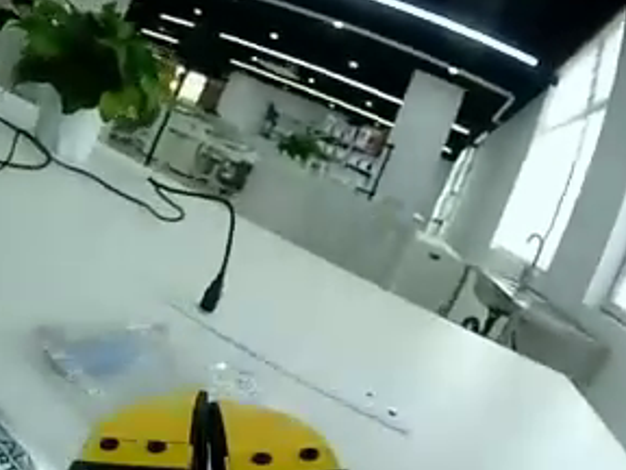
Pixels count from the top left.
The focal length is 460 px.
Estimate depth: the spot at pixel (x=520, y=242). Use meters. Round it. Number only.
3.3
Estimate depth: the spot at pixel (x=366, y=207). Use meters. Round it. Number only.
1.1
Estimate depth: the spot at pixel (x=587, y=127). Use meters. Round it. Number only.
2.8
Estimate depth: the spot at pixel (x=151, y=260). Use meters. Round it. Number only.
0.5
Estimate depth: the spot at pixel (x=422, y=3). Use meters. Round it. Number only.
3.7
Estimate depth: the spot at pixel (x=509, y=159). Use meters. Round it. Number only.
4.5
